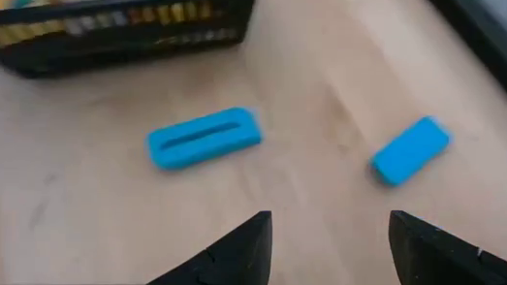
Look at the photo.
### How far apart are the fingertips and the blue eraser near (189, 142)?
Looks like 9.7 cm.

